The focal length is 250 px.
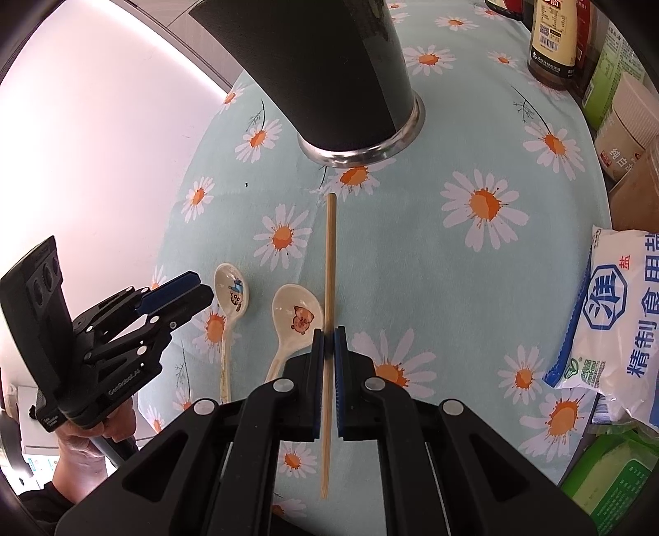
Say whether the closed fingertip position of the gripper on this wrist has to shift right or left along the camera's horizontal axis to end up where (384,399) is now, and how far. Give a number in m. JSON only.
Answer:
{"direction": "right", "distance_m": 0.017}

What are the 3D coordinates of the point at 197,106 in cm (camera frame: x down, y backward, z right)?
(-104.5, -117.8, -80.7)

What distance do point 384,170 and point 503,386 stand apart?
0.172 meters

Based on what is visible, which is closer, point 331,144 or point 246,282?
point 331,144

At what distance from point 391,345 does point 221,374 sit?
0.494 ft

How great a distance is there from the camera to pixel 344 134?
6.47 inches

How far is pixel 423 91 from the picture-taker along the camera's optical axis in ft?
0.577

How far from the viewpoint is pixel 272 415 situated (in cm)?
6.5

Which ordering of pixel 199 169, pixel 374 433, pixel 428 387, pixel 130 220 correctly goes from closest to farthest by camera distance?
1. pixel 374 433
2. pixel 428 387
3. pixel 199 169
4. pixel 130 220

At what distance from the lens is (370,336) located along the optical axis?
15.9 cm

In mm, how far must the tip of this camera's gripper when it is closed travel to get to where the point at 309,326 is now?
48

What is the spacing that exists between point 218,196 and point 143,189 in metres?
1.245

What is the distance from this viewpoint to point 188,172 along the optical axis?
29.6cm

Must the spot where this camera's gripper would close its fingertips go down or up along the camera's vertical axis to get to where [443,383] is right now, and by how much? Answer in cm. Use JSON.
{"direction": "down", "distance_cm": 3.1}

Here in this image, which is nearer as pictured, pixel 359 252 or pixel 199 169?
pixel 359 252

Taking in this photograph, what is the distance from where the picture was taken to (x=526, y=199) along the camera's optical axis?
0.128m

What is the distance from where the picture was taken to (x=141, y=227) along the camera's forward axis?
1.096 m

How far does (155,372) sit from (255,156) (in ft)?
0.728

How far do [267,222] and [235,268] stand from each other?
0.048m

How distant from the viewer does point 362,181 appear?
0.600ft

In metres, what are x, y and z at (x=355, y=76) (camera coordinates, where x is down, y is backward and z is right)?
(-0.114, -0.113, 0.017)

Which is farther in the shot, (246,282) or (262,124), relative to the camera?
(262,124)

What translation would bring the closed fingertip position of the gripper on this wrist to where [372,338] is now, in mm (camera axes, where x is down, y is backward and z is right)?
(5, -28, 29)

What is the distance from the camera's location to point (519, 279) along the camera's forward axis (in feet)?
0.409

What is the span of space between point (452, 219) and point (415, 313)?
6.7 cm

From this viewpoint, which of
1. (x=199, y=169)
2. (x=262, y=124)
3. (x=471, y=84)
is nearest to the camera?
(x=471, y=84)

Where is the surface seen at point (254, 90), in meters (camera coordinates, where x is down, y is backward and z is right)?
(-0.261, -0.280, -0.102)
